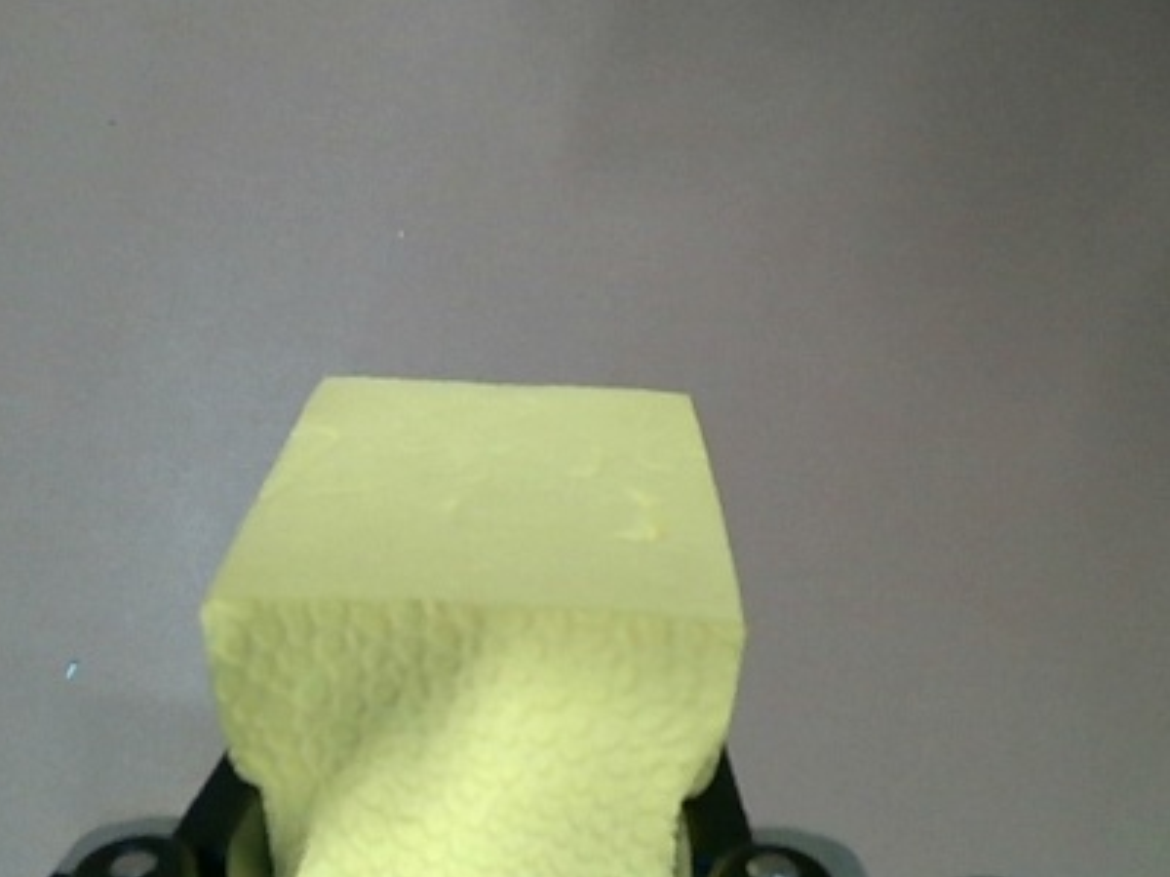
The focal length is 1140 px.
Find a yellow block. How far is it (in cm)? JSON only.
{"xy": [475, 629], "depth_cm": 12.7}
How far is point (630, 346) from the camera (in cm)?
40.0
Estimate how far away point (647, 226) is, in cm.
38.6
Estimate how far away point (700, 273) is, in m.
0.392
